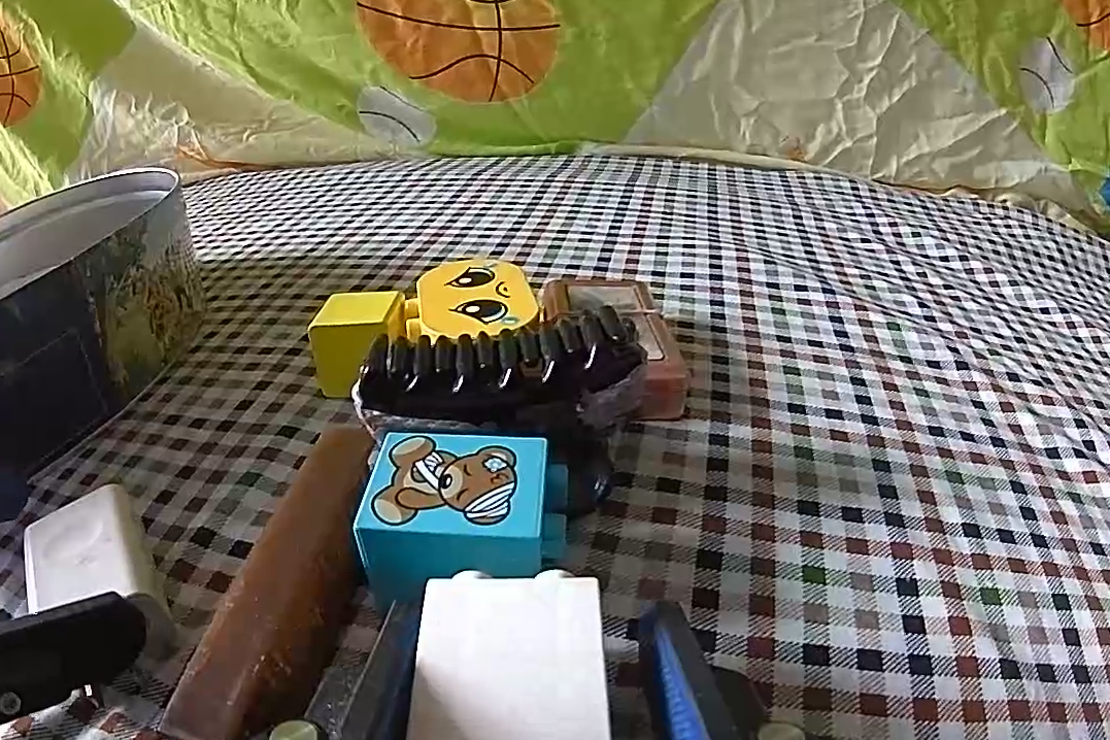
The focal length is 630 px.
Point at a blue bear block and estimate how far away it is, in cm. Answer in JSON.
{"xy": [447, 503], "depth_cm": 12.7}
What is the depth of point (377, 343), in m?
0.16
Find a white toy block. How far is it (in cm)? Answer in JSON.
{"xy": [510, 707], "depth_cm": 9.3}
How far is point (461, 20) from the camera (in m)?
0.39
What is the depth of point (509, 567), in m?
0.12
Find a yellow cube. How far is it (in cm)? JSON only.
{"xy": [349, 321], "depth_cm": 19.9}
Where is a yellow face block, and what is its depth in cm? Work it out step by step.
Pixel: (470, 298)
Edges: (415, 298), (535, 298)
Apparent size = 535 - 415 = 120 px
Real size ≈ 4.0 cm
Distance from the camera = focal length × real size / apparent size = 630 × 4.0 / 120 = 21.0 cm
